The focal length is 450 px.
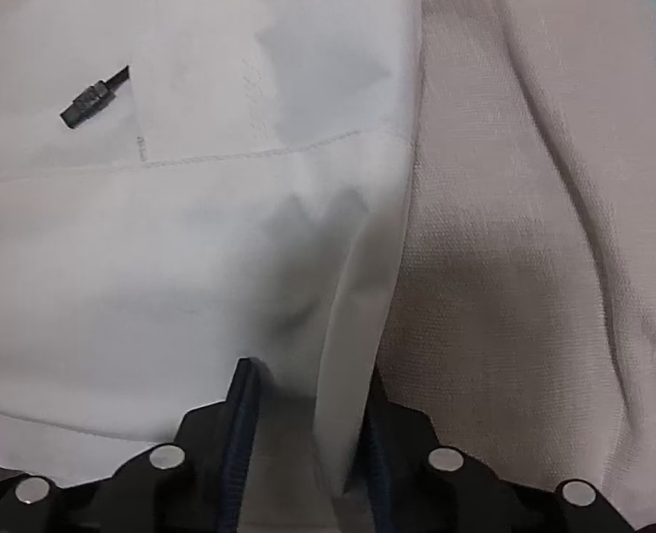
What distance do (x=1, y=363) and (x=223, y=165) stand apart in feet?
0.348

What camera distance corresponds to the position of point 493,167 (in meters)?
0.118

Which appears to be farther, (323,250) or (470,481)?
(323,250)

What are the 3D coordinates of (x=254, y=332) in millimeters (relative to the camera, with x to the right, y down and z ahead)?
(-20, 18, 118)

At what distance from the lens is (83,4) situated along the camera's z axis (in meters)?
0.125

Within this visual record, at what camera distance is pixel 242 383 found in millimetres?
106

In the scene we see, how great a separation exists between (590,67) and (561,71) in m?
0.013

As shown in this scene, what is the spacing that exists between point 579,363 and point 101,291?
0.461 feet

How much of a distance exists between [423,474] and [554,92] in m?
0.114

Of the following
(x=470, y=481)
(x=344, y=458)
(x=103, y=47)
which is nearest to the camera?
(x=470, y=481)

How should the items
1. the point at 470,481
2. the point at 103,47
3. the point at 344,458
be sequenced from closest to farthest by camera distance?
the point at 470,481, the point at 344,458, the point at 103,47

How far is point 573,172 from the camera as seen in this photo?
4.60 inches

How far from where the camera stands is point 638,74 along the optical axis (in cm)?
11.7

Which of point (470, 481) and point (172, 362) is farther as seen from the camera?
point (172, 362)

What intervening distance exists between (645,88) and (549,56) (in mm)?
39

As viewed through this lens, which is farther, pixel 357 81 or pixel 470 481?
pixel 357 81

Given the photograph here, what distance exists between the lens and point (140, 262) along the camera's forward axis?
0.117 meters

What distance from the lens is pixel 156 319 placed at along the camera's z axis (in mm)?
119

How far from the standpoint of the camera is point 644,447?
109mm

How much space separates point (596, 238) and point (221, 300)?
109 millimetres

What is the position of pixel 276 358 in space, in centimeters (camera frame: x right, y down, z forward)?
(-1.4, 2.5, 11.8)

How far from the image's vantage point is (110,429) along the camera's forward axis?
12.2cm

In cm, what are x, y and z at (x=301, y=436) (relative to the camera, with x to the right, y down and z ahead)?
(-0.7, 4.7, 11.8)
